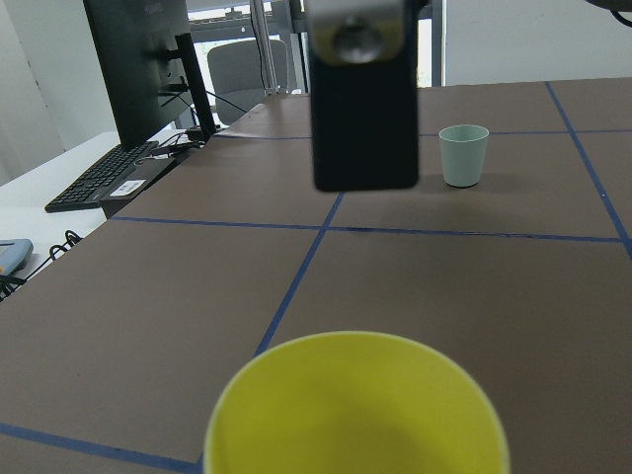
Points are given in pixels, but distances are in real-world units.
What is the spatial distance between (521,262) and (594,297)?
0.092m

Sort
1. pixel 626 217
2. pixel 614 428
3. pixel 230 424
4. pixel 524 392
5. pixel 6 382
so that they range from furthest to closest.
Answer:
pixel 626 217 > pixel 6 382 > pixel 524 392 > pixel 614 428 > pixel 230 424

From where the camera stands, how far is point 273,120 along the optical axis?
1199mm

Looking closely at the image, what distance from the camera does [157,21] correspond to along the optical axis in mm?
1124

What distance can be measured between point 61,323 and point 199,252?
0.201 metres

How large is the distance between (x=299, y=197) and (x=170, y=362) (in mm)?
388

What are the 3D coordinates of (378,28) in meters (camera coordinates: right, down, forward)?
(0.019, -0.065, 0.142)

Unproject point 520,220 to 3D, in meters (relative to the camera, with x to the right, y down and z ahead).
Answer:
(0.291, -0.026, 0.652)

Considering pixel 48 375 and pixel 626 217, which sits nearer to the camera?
pixel 48 375

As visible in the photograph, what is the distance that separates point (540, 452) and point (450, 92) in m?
1.045

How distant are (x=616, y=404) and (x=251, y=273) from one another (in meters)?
0.424

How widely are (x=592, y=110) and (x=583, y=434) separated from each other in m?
0.848

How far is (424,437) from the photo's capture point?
0.479 ft

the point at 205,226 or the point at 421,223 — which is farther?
the point at 205,226

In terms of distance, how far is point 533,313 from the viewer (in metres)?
0.491

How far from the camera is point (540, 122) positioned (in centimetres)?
95.9

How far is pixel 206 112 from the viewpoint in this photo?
47.98 inches

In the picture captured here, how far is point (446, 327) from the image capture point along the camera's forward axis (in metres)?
0.488

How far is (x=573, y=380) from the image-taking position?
413 millimetres

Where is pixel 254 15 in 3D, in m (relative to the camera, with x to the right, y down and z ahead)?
(-0.174, -0.631, 1.293)

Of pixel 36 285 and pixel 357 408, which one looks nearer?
pixel 357 408

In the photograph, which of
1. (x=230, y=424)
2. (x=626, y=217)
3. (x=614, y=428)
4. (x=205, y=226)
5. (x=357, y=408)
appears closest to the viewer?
(x=230, y=424)

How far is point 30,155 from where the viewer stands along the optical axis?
223.0cm
